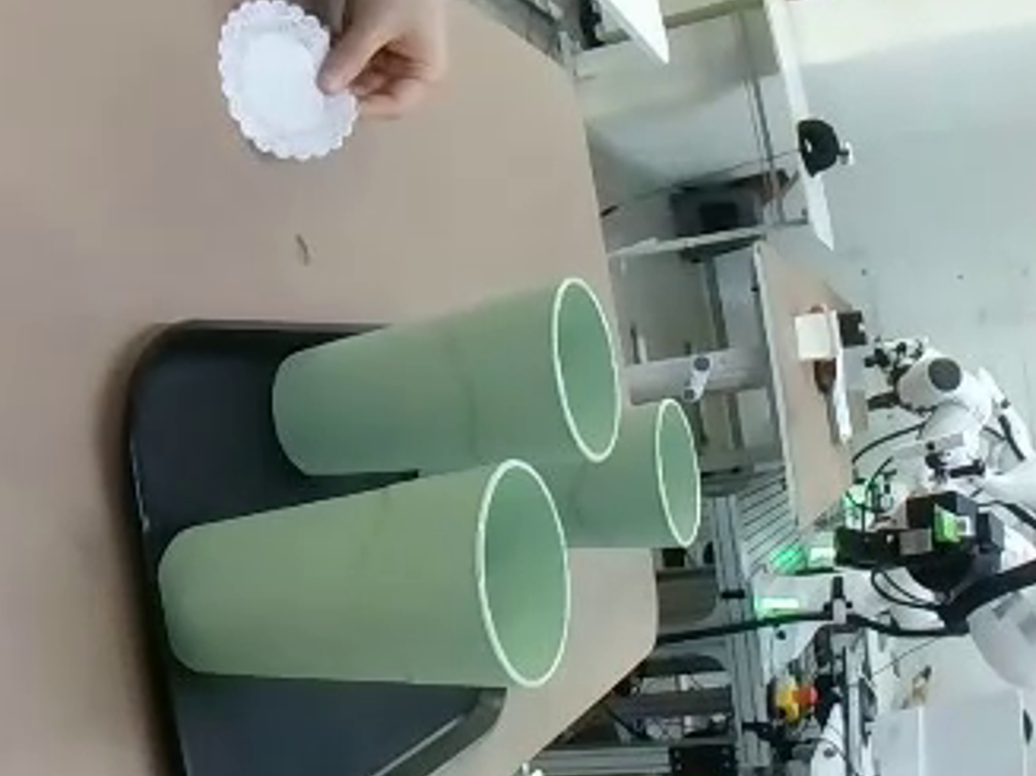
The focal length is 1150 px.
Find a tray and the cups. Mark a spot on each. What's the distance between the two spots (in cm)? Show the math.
Tray: pixel (315, 764), depth ≈ 56.5 cm
Cups: pixel (365, 574), depth ≈ 41.7 cm
Gap in the image plane ≈ 12.1 cm
Depth gap = 56.5 - 41.7 = 14.8 cm
Straight-line distance = √(gap in the image plane² + depth gap²) = √(12.1² + 14.8²) = 19.1 cm
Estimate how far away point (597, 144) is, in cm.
444.1
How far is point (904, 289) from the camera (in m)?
5.231
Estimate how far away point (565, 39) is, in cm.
412.4
